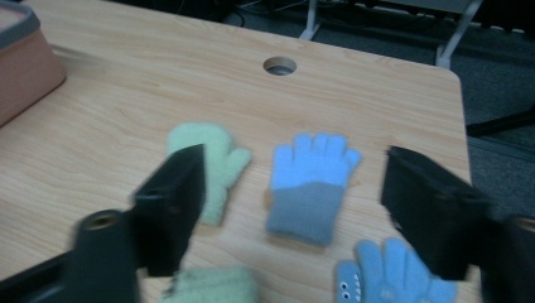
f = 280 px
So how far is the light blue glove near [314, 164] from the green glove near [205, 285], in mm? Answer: 150 mm.
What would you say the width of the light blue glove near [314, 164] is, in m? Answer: 0.069 m.
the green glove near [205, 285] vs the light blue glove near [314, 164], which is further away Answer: The light blue glove.
